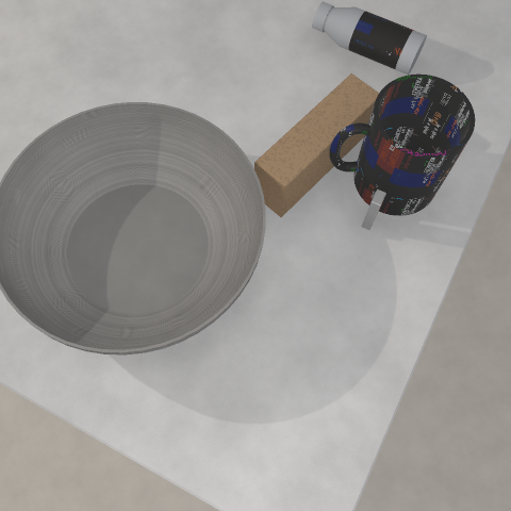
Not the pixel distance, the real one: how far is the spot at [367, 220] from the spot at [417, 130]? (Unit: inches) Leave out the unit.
4
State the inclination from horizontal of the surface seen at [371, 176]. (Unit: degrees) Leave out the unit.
89
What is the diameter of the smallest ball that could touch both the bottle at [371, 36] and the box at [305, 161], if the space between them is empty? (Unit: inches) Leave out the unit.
3
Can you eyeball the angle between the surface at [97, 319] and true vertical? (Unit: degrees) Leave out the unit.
57
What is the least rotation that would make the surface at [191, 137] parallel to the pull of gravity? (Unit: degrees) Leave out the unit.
31
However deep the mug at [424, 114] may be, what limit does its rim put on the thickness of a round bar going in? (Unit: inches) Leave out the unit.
3
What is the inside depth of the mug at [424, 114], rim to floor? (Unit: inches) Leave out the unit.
4
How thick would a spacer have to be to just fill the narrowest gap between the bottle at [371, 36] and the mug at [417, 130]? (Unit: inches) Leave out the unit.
3
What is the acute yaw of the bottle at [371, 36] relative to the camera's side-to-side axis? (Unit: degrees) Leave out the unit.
28
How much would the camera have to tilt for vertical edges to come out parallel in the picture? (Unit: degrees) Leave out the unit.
67
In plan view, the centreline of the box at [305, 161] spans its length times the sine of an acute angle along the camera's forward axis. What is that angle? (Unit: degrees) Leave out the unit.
47
